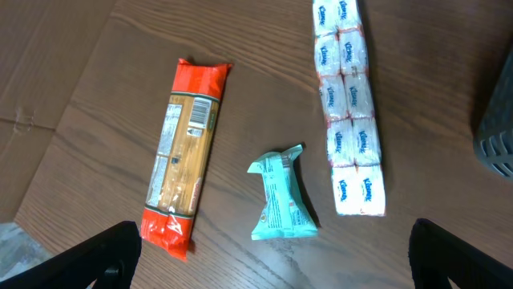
<question>For my lab report, what is the width of the orange pasta packet at (193, 105)? Answer in mm.</question>
<answer>80</answer>
<question>how long is the orange pasta packet at (193, 105)
Answer in mm.</question>
<answer>274</answer>
<question>Depth reading at the teal packet at (285, 221)? Answer in mm.</question>
<answer>332</answer>
<question>The orange pasta packet at (193, 105) — depth? Answer in mm.</question>
<answer>394</answer>
